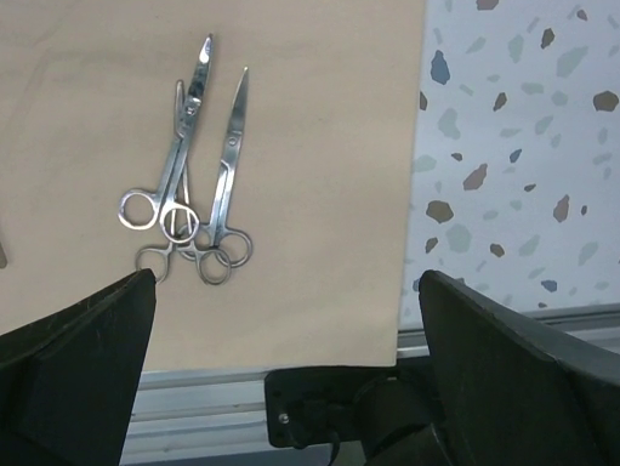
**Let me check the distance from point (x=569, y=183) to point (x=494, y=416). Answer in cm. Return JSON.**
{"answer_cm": 30.7}

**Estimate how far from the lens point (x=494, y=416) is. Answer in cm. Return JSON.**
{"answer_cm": 9.7}

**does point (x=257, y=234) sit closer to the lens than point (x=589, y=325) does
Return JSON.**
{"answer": true}

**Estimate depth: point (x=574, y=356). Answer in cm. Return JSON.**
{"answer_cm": 8.1}

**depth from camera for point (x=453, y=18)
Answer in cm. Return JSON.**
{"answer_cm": 30.3}

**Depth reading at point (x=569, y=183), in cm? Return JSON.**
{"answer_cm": 35.3}

